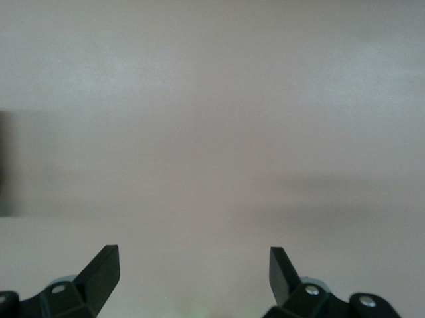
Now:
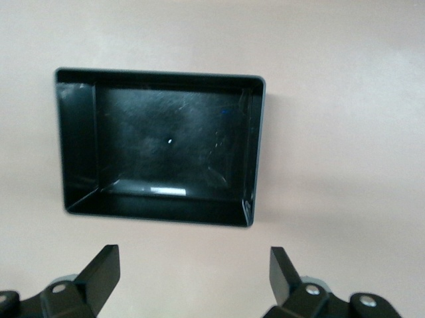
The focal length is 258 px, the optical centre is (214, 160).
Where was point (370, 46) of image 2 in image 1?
[344, 42]
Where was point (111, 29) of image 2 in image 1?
[122, 51]
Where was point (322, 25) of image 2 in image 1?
[302, 29]
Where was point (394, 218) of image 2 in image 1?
[385, 186]
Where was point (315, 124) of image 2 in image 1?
[307, 112]
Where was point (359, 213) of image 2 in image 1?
[355, 185]
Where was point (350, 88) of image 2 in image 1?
[332, 78]
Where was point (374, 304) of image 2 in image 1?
on the gripper
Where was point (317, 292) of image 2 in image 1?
on the gripper
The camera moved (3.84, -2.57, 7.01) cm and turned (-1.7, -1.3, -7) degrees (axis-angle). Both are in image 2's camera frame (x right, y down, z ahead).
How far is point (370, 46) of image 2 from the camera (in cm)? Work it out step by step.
Match in image 1: (344, 42)
Lens distortion: small
With the camera's turn undone = (344, 42) rotated by (1.7, 1.3, 7) degrees = (368, 49)
Parallax in y = 49 − 46 = 3 px, too small to triangulate
Depth by eye ≈ 44.5 cm
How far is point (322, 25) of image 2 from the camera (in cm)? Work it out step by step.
Match in image 1: (302, 29)
Lens distortion: small
With the camera's turn undone = (302, 29) rotated by (1.7, 1.3, 7) degrees = (326, 30)
Parallax in y = 30 − 25 = 5 px, too small to triangulate
Depth by eye ≈ 44.4 cm
